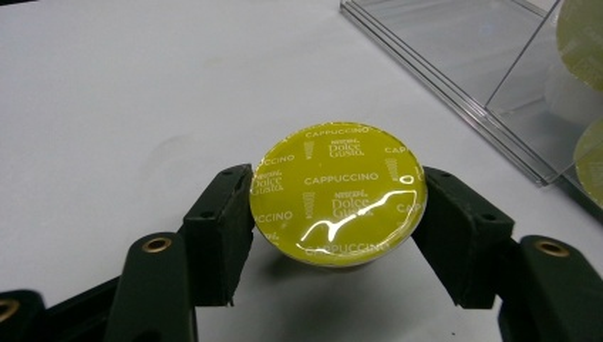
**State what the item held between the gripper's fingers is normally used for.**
It is used to make a coffee drink in a capsule machine.

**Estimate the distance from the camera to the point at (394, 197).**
In camera coordinates, the point at (394, 197) has a depth of 8.8 cm.

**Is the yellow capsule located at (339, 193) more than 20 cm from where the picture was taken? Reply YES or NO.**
NO

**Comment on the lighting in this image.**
The lighting is somewhat dim, with bright reflections on the shiny foil lid.

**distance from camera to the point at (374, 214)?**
From the viewpoint of this photo, the point at (374, 214) is 8.6 cm away.

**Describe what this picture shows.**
A black gripper holds a Nescafé Dolce Gusto cappuccino capsule with a yellow-green lid above a white surface, with a clear plastic holder containing similar capsules on the right.

